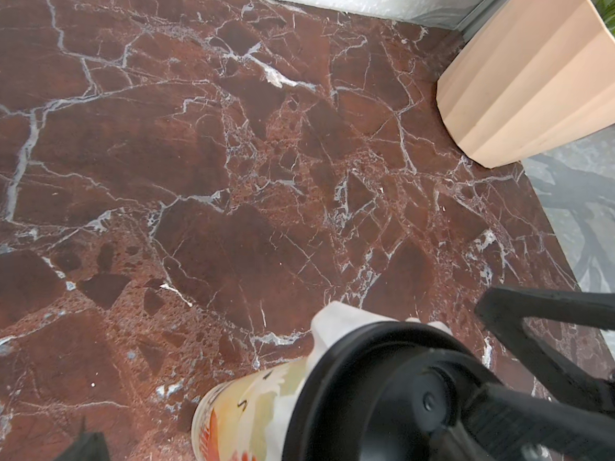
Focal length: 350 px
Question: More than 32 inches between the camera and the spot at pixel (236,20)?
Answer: No

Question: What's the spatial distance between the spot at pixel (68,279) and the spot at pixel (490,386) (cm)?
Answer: Approx. 24.0 centimetres

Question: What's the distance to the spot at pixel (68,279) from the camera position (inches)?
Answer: Approx. 8.6 inches

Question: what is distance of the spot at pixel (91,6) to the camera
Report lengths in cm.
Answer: Approx. 29.5 centimetres

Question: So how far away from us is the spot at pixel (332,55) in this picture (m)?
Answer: Approx. 0.455 metres

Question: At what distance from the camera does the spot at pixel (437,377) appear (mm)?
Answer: Approx. 109 millimetres

